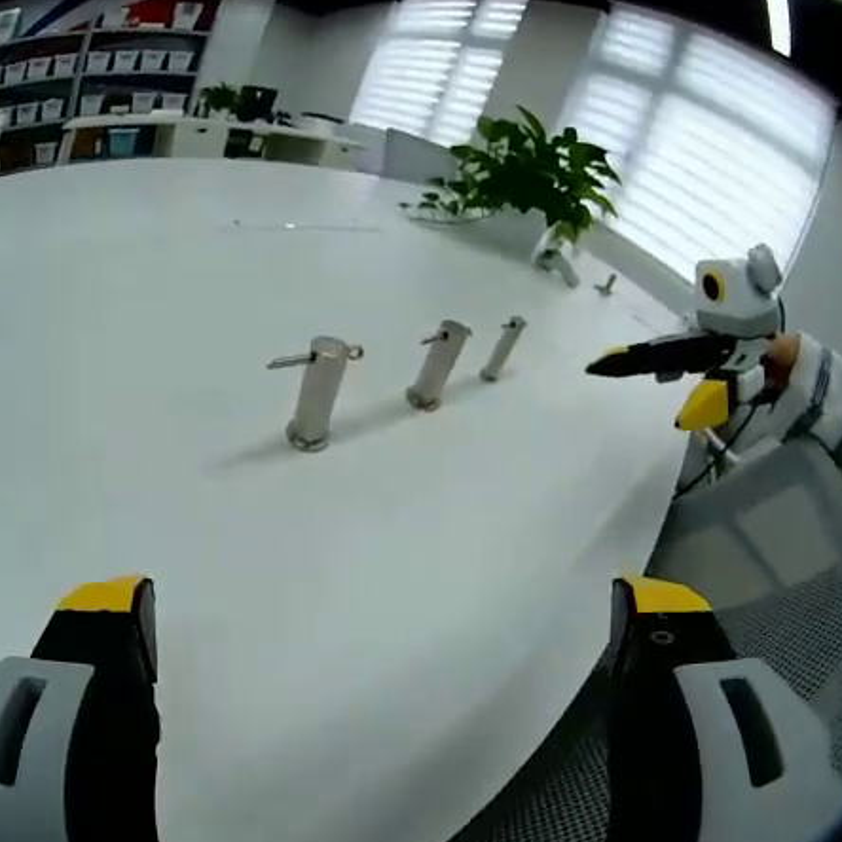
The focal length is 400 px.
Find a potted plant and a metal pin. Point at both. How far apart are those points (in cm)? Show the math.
Potted plant: at (524, 171), depth ≈ 73.6 cm
Metal pin: at (452, 334), depth ≈ 25.1 cm
Difference across the image ≈ 55.6 cm
Depth difference = 73.6 − 25.1 = 48.5 cm
Total distance = √(difference across the image² + depth difference²) = √(55.6² + 48.5²) = 73.8 cm
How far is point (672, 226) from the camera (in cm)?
165.5
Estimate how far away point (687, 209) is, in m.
1.55
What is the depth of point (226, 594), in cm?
14.9
